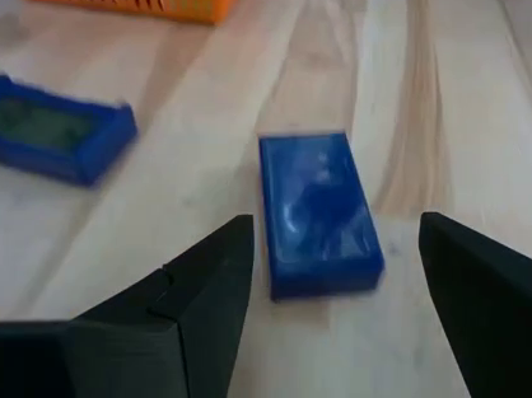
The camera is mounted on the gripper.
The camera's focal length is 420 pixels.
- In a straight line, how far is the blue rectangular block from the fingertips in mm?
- 28 millimetres
